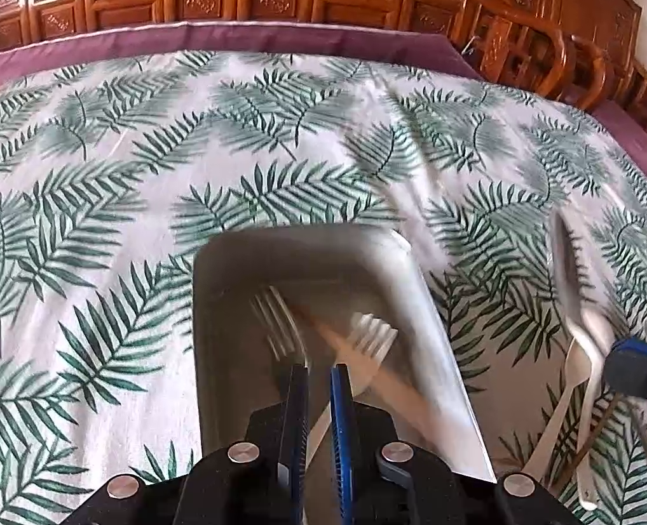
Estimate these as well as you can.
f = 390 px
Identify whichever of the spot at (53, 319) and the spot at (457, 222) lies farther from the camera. the spot at (457, 222)
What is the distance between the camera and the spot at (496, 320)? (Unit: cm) ~26.4cm
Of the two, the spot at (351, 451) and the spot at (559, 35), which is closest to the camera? the spot at (351, 451)
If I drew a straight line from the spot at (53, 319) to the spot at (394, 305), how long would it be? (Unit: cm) ~22.6cm
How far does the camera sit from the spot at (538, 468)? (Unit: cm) ~18.9cm
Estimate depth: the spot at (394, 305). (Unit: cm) ~23.6cm
